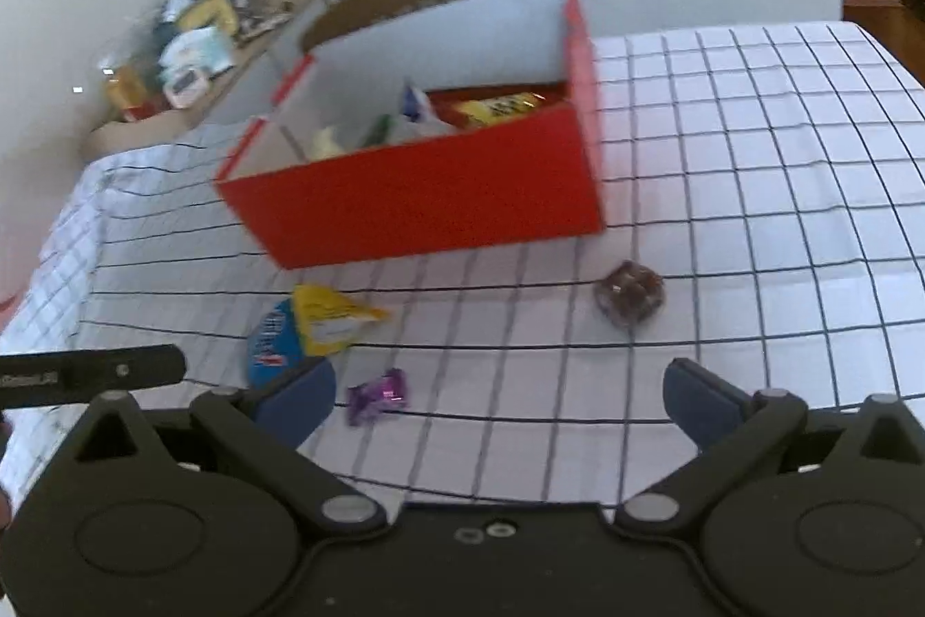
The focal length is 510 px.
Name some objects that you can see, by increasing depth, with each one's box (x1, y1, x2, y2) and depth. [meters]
1. brown wrapped candy: [595, 260, 665, 329], 0.276 m
2. purple wrapped candy: [347, 368, 408, 426], 0.300 m
3. yellow snack packet: [292, 284, 390, 356], 0.324 m
4. yellow snack packet: [454, 92, 546, 127], 0.326 m

